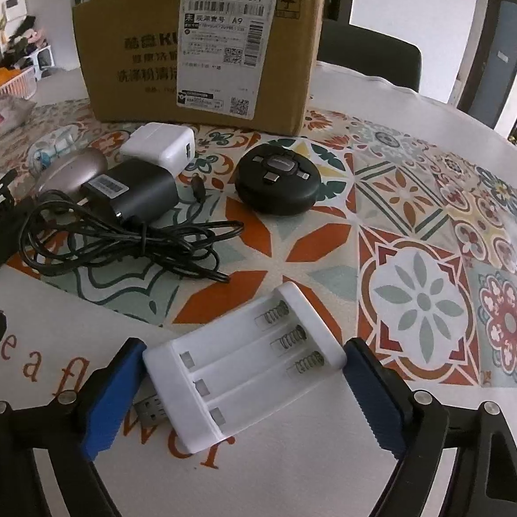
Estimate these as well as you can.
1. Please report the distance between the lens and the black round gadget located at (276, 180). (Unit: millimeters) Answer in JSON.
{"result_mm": 151}
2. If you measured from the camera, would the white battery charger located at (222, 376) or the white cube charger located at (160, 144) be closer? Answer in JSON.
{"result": "white battery charger"}
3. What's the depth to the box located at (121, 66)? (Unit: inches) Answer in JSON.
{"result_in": 7.3}
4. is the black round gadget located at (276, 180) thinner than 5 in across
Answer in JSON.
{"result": true}
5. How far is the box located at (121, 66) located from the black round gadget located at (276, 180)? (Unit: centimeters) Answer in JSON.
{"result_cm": 19.7}
